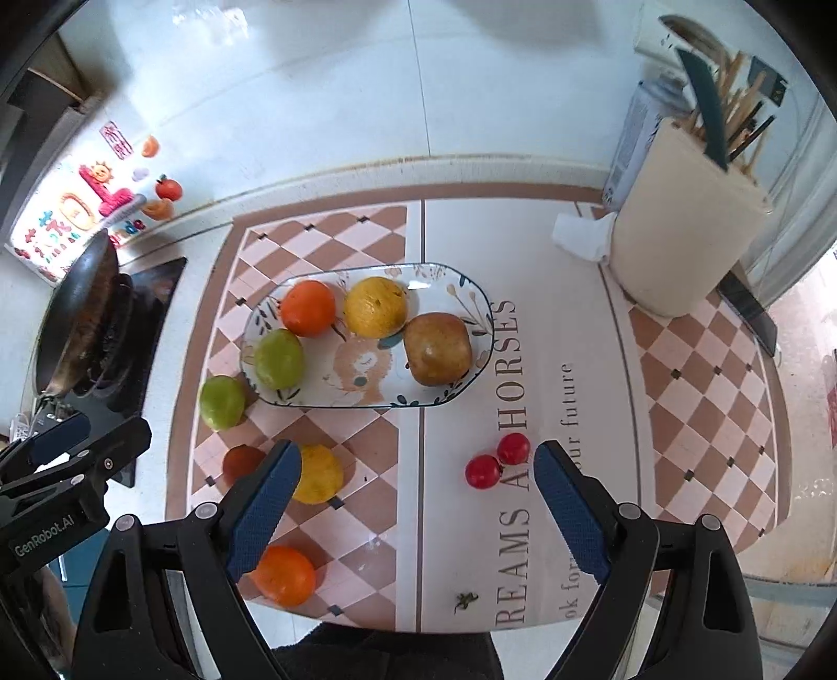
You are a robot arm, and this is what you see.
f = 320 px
Prompt: Real size question: the lemon at pixel [376, 303] or the floral plate at pixel [350, 371], which is bigger?
Response: floral plate

Prompt: Hey, the place where the lemon at pixel [376, 303] is: how would the floral plate at pixel [350, 371] have to move to get there, in the camera's left/right, up/down and forward/back? (Unit: centimeters) Count left and up and forward as positive.
Response: -3, 6, -4

